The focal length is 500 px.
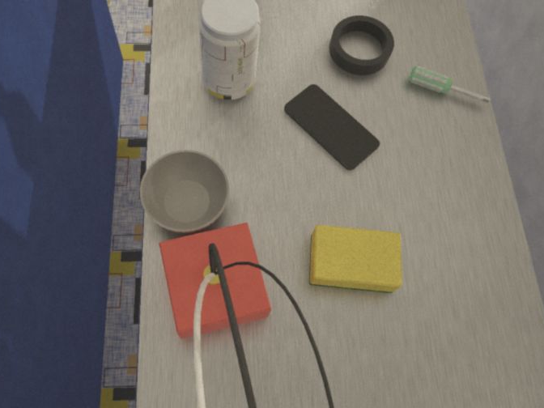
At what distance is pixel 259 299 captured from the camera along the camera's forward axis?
597mm

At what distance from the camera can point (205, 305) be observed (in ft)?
1.931

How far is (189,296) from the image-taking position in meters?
0.591

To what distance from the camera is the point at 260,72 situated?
79.2cm

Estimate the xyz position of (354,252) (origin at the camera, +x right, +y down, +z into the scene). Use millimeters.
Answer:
(106, 62, 652)

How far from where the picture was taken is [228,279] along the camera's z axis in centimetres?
60.3

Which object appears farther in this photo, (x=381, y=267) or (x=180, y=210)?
(x=180, y=210)

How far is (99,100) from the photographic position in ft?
4.187

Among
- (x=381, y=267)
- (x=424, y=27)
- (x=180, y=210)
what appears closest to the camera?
(x=381, y=267)

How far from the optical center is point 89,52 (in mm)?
1186

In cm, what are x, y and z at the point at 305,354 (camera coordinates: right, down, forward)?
(4.2, 18.9, 63.7)

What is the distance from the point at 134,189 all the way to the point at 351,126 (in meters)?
0.871

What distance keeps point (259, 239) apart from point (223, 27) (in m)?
0.281

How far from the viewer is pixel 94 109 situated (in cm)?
122.4

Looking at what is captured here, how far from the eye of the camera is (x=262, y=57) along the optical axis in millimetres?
803

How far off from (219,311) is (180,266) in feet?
0.235

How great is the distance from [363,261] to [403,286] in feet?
0.249

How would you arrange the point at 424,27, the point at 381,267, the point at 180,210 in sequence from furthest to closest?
the point at 424,27 → the point at 180,210 → the point at 381,267

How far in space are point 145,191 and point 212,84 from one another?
193 millimetres

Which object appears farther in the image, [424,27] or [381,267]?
[424,27]

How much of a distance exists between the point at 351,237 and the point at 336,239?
0.067ft

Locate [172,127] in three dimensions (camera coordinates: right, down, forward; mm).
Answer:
(-148, -114, 741)
